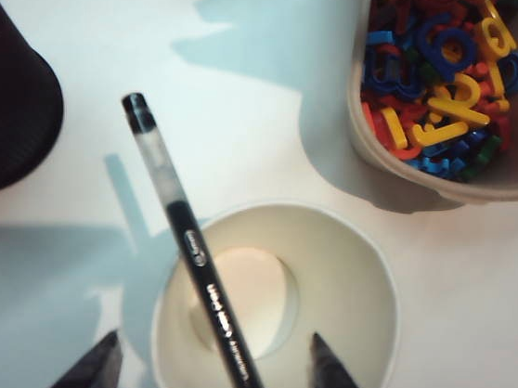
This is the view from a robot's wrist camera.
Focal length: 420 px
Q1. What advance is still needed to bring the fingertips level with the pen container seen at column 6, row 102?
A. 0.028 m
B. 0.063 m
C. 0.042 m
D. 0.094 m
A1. D.

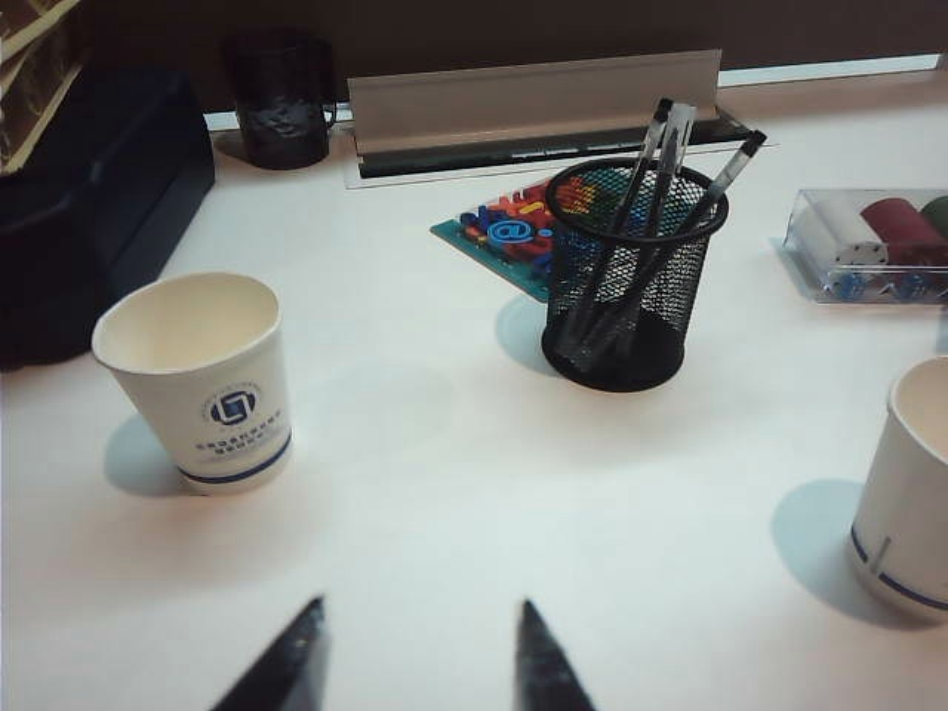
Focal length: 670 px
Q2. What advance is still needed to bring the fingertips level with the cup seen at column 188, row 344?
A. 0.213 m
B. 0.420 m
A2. A.

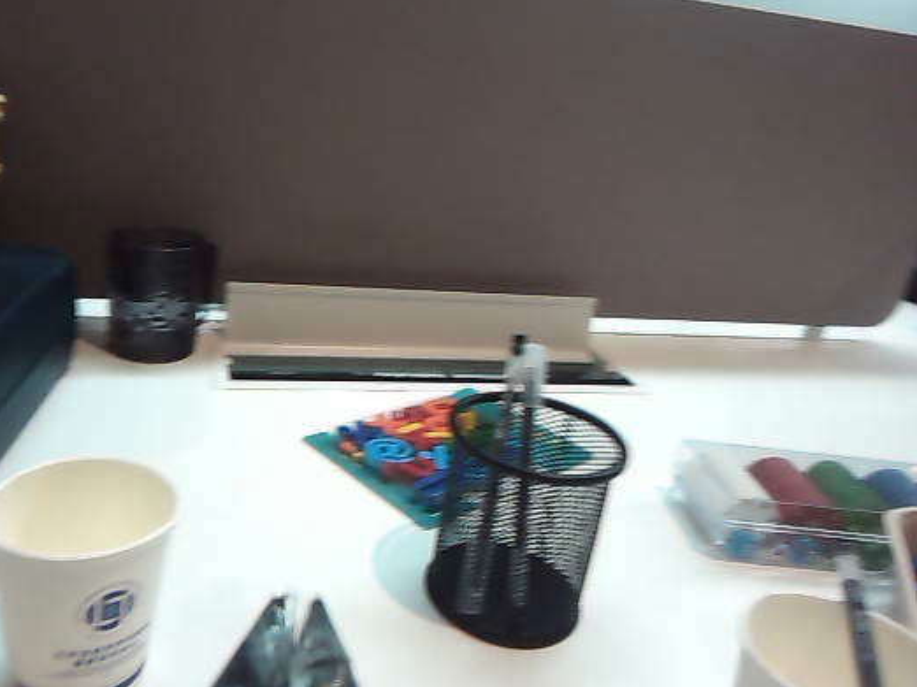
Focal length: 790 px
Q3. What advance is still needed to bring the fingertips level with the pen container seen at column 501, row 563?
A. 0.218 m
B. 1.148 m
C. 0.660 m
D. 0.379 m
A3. A.

